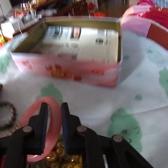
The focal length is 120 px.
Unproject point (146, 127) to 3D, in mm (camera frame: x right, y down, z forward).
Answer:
(86, 56, 135)

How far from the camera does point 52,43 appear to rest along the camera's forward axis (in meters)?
0.27

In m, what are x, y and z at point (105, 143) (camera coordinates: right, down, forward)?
(0.017, 0.040, 0.074)

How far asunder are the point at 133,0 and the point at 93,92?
3063mm

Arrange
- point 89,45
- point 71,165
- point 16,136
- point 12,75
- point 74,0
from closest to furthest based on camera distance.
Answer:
point 16,136, point 71,165, point 12,75, point 89,45, point 74,0

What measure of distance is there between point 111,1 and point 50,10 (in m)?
2.73

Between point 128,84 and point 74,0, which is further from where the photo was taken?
point 74,0

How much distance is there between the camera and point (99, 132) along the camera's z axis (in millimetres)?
139

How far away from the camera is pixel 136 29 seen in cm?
41.4

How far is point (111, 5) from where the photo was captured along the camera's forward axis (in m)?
2.67

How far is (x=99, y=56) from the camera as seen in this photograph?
0.23m

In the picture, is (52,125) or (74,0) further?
(74,0)

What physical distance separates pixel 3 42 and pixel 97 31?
1208 millimetres

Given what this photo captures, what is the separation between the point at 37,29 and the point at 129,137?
292mm

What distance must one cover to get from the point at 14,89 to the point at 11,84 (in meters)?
0.02

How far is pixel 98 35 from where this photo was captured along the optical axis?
0.27m

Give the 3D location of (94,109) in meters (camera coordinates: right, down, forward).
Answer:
(0.016, 0.034, 0.162)

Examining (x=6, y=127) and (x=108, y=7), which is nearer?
(x=6, y=127)

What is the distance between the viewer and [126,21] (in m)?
0.49

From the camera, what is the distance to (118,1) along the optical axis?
3051 mm

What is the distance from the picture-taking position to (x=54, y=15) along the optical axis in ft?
4.08

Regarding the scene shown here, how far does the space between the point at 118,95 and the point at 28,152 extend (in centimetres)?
14.4

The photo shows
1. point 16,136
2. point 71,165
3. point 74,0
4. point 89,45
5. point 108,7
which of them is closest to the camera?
point 16,136
